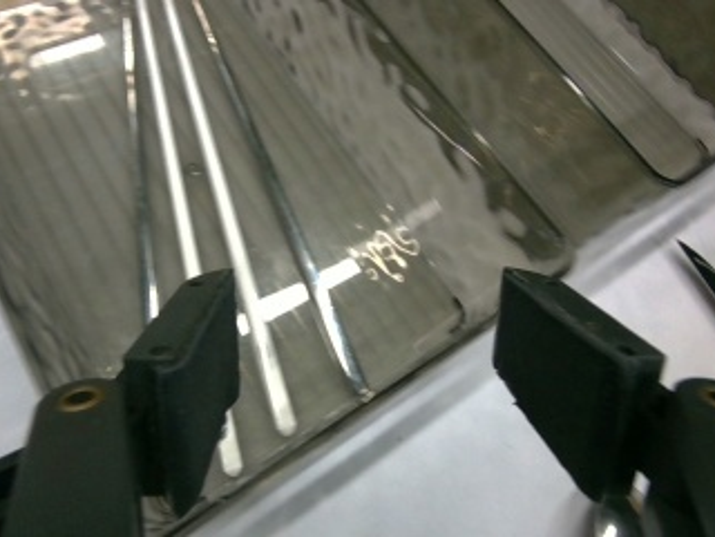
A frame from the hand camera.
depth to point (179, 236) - 0.210 m
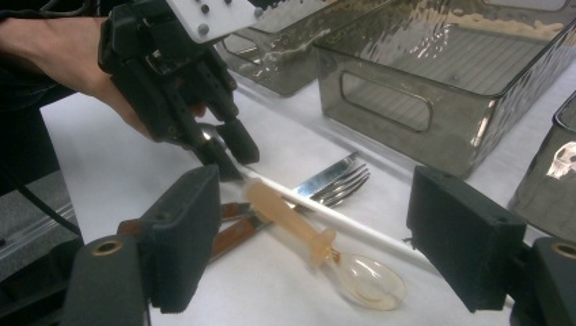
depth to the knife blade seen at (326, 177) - 0.239 m
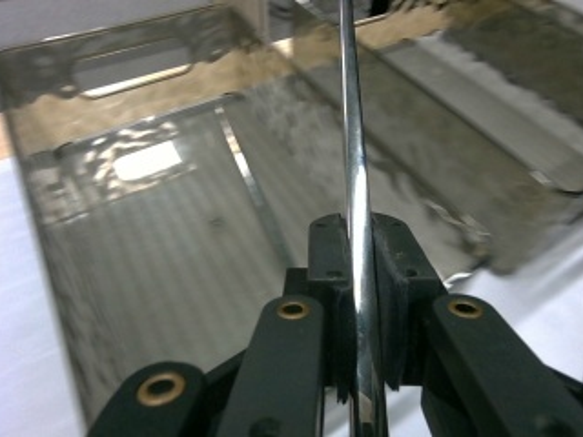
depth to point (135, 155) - 0.300 m
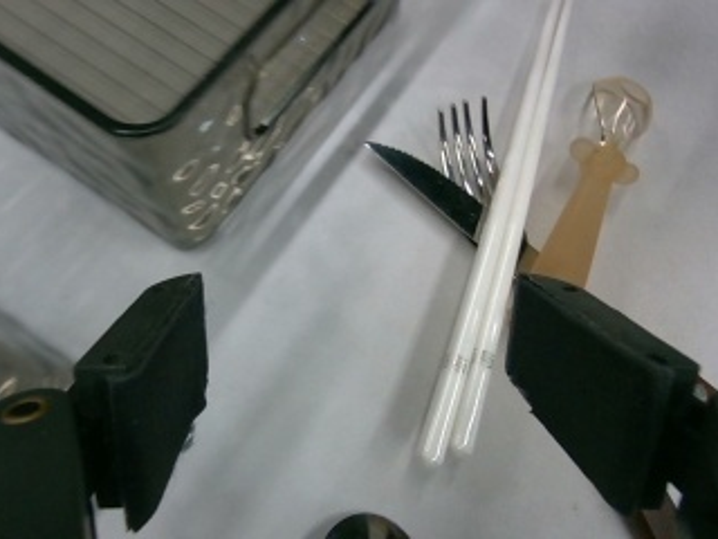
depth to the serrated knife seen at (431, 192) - 0.185 m
